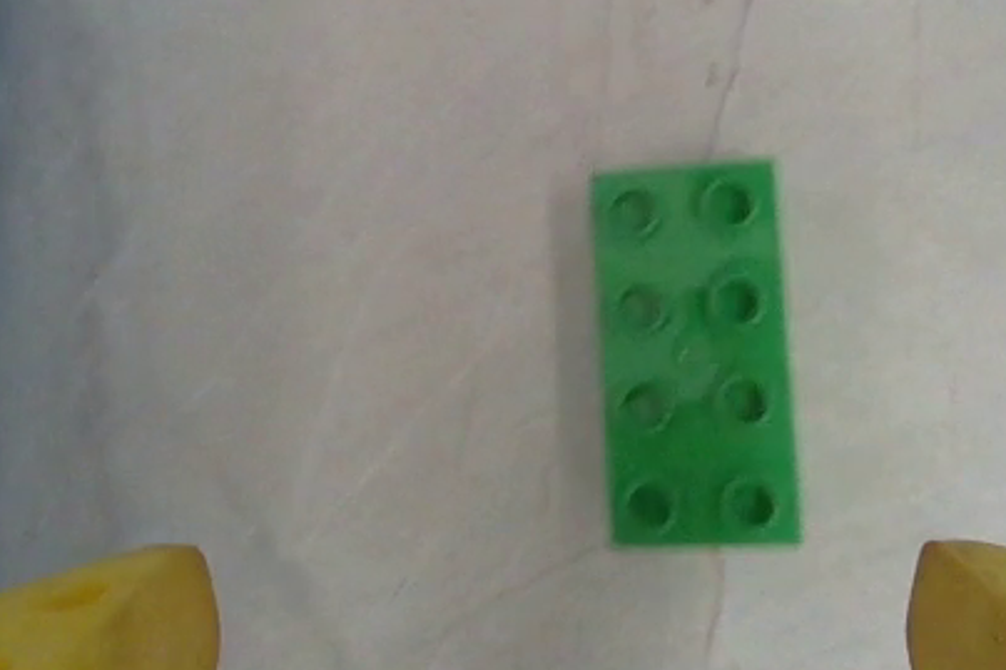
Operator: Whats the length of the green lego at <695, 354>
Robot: 2.5 inches.
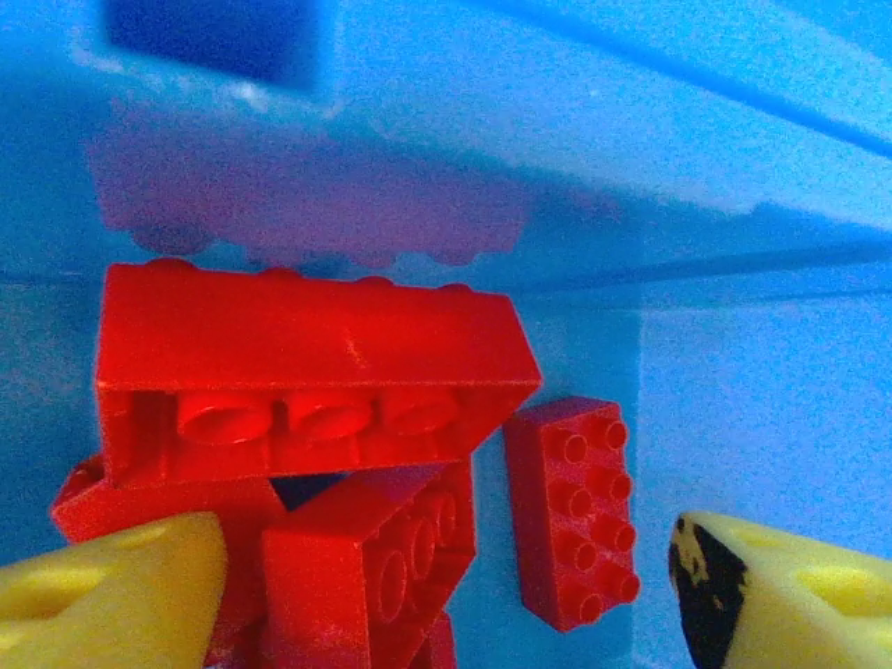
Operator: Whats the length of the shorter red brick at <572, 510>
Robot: 2.6 inches.
